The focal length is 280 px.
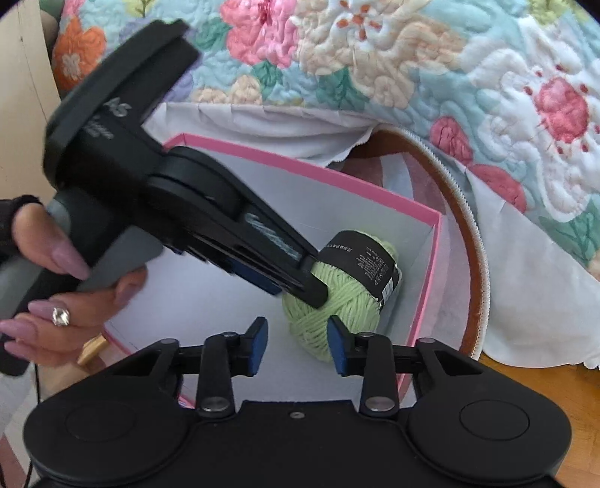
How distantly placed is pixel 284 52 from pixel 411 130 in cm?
15.5

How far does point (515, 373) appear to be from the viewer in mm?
229

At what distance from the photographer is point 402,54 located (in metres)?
0.16

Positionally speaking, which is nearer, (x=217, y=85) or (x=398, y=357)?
(x=398, y=357)

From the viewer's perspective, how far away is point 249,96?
306mm

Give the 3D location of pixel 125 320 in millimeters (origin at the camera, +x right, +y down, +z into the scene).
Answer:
(-182, 63, 254)

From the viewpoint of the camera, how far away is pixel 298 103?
0.937 ft

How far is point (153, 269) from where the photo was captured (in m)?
0.29

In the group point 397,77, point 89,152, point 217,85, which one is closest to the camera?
point 89,152

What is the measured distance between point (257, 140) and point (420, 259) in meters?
0.27

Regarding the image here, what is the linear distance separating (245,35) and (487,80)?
275 millimetres

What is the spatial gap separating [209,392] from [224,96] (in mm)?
361

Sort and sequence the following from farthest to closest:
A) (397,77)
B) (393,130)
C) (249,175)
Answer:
(249,175), (393,130), (397,77)

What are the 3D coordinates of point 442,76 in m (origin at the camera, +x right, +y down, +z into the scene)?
(0.103, -0.130, 0.146)

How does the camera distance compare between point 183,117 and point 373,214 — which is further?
point 183,117

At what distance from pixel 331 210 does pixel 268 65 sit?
0.19 meters

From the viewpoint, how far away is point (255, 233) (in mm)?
125

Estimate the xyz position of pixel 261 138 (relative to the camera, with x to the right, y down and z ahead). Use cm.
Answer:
(-4.8, -16.6, 35.4)

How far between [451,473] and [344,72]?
27.3 centimetres

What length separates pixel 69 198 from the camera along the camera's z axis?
87mm

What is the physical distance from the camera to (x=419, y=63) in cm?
15.2

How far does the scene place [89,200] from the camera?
9.4cm

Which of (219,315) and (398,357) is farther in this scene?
(219,315)
